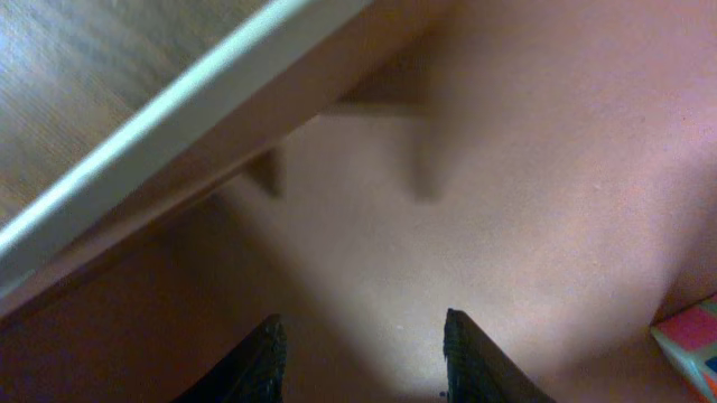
Input: where's the multicoloured puzzle cube from the tool tip, lateral vertical and depth
Measure in centimetres. Positive means left and up and forward.
Output: (-10.8, -1.8, +1.8)
